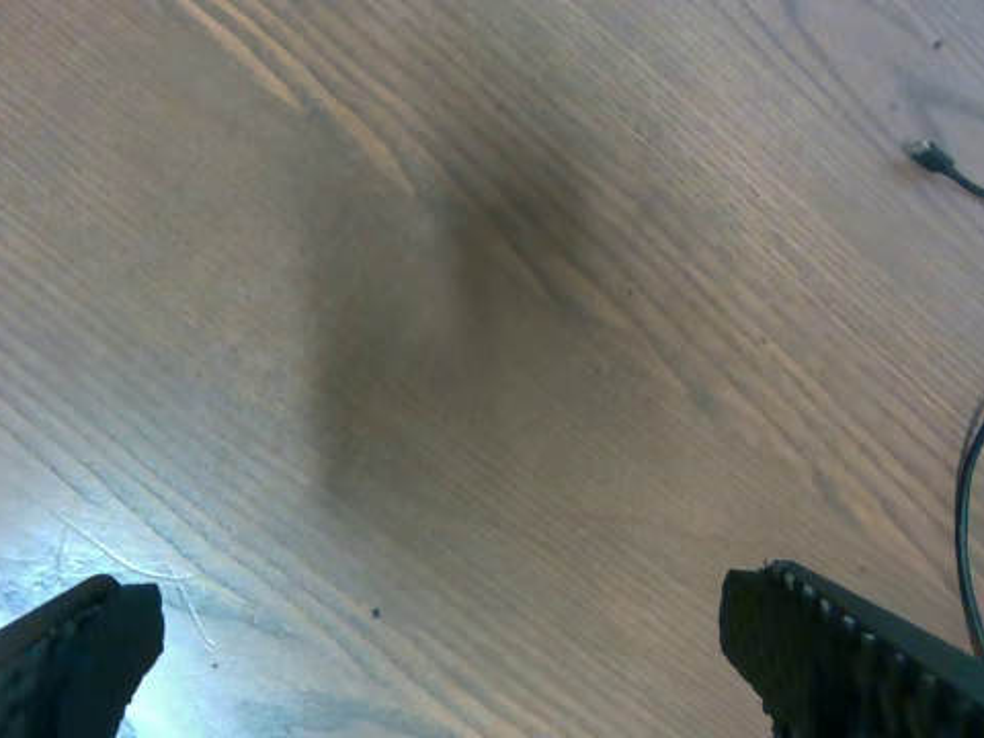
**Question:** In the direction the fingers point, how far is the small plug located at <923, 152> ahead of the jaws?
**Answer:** Moving straight along its axis, the tool tip reaches the level of the small plug located at <923, 152> after 32.5 centimetres.

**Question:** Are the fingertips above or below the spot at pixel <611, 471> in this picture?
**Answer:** In the picture, the fingertips are below the spot at pixel <611, 471>.

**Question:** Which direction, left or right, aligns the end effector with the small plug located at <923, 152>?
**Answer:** The small plug located at <923, 152> is positioned to the gripper's right.

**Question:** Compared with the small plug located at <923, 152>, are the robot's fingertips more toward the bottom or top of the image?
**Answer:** The robot's fingertips are nearer the bottom of the image than the small plug located at <923, 152>.

